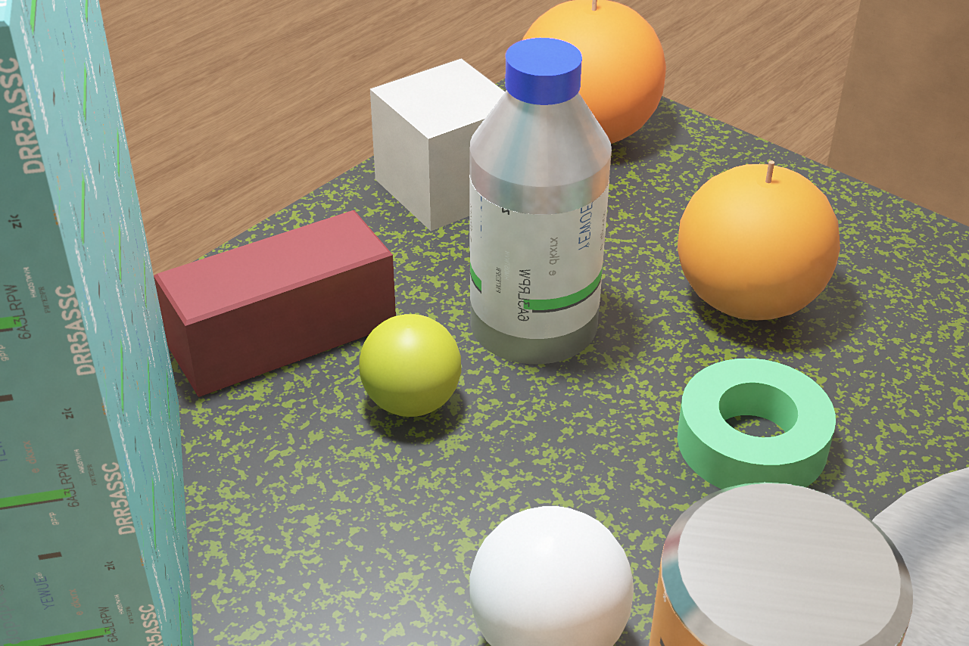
> Which one is closer up, the ball seen at (409, 365) or the block seen at (430, 138)?
the ball
> distance camera the surface at (597, 514)
[millimeters]
529 millimetres
> Tell me the distance from the viewpoint to the surface at (443, 538). [millimeters]
520 millimetres
> Calculate the distance from the ball seen at (409, 365) to the block seen at (430, 138). [millimeters]
140 millimetres
> What is the distance between the camera and the surface at (766, 358)? [millimeters]
600 millimetres
> Could you estimate how far the surface at (768, 304) is from the camera? [millimeters]
588 millimetres
> Estimate the extra distance from the camera to the surface at (232, 100) compared with the surface at (796, 446). [millimeters]
1954 millimetres
